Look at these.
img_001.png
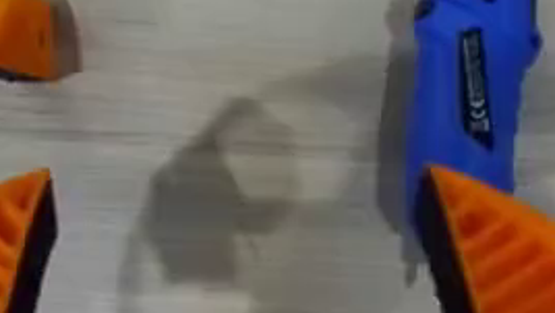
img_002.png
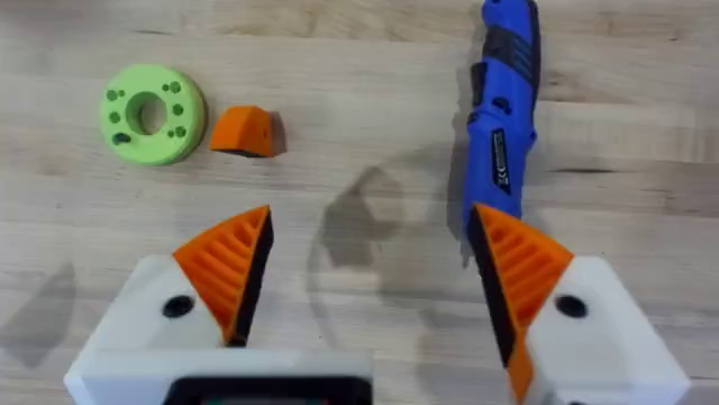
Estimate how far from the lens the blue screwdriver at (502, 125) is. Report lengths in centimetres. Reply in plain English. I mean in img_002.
Somewhere near 31.8 centimeters.
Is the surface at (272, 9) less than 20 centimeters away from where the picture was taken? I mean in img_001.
No
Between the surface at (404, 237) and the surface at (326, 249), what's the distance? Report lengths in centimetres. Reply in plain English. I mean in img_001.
It comes to 3.8 centimeters.
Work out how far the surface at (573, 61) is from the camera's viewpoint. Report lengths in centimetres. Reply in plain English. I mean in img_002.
The surface at (573, 61) sits about 35.5 centimeters away.
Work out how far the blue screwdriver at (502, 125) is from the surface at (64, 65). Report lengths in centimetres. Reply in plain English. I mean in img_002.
roughly 39.7 centimeters
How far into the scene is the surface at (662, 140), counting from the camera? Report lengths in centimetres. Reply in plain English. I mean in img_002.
Depth: 35.2 centimeters.
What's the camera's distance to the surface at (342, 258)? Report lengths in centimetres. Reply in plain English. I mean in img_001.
It's 37.0 centimeters away.
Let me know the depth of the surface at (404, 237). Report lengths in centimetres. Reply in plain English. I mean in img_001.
The surface at (404, 237) sits about 37.0 centimeters away.
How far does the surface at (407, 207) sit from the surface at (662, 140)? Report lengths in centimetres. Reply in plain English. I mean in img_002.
Somewhere around 22.6 centimeters.
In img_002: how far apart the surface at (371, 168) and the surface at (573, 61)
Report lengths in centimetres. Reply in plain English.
Somewhere around 19.8 centimeters.
